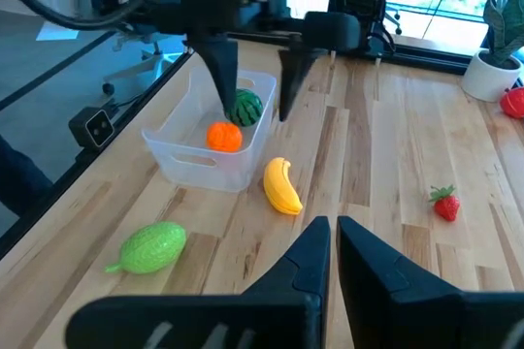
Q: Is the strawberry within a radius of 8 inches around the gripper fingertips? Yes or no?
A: no
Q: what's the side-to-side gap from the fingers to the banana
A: left 1.5 inches
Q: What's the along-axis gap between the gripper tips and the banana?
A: around 11.0 inches
